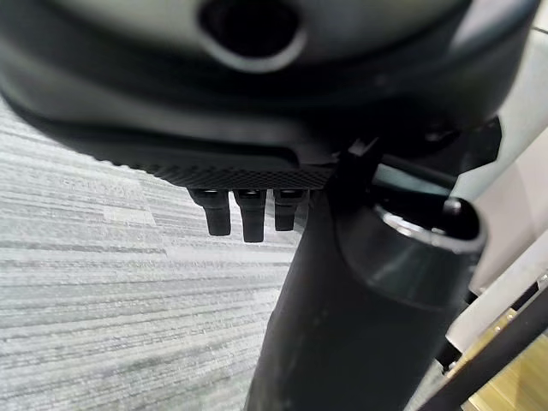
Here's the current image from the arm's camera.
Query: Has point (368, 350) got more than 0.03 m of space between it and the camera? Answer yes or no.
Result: Yes
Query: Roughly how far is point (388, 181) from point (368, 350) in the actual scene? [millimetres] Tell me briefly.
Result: The estimated distance from point (368, 350) to point (388, 181) is 41 mm.
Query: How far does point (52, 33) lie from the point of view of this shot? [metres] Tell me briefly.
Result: Point (52, 33) lies at roughly 0.038 m from the camera.
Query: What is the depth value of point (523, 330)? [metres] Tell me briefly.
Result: The distance between the lens and point (523, 330) is 0.263 m.
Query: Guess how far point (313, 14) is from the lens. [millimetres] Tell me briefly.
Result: Point (313, 14) has a depth from the camera of 37 mm.
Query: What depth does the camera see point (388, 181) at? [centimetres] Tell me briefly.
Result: The distance between the lens and point (388, 181) is 6.0 cm.
